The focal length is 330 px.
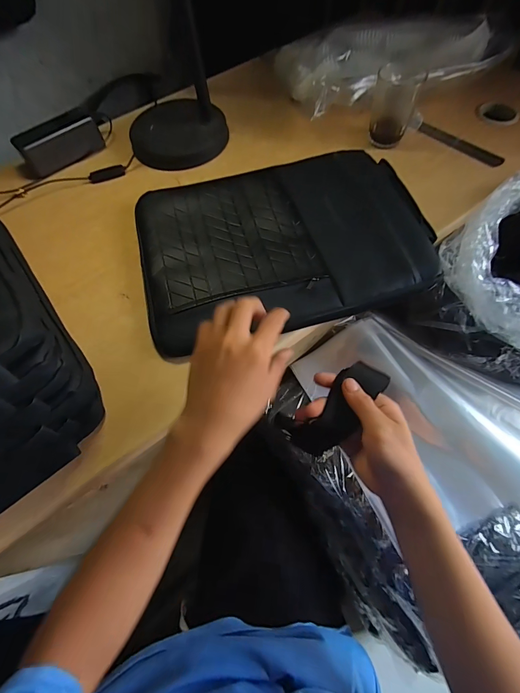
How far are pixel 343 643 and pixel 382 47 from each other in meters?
0.90

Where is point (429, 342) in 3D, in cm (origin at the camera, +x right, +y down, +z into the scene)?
(27.2, -0.7, 52.4)

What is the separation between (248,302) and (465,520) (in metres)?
0.40

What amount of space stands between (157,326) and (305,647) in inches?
15.75

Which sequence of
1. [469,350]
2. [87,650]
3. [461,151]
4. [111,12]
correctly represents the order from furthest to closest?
[111,12] → [461,151] → [469,350] → [87,650]

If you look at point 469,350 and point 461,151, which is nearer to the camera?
point 469,350

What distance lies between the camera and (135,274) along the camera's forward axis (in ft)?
1.46

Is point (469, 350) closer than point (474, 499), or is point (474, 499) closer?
point (474, 499)

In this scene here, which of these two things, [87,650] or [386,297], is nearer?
[87,650]

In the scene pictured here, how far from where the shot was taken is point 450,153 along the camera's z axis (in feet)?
1.75

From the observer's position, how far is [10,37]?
32.31 inches

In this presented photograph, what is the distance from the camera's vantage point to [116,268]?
0.45 metres

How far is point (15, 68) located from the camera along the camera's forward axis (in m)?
0.86

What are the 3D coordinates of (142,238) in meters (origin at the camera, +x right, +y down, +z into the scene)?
(-0.163, -0.150, 0.451)

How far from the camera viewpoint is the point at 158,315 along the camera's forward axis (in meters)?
0.40

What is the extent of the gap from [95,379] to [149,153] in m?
0.41

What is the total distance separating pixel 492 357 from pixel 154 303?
0.48 metres

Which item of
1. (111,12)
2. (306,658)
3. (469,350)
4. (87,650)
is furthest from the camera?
(111,12)

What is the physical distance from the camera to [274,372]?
1.023ft

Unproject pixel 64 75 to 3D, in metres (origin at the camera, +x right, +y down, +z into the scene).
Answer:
(-0.557, -0.773, 0.931)

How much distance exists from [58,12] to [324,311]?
3.633 ft

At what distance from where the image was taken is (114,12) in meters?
0.93

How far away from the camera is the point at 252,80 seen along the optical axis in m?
0.66
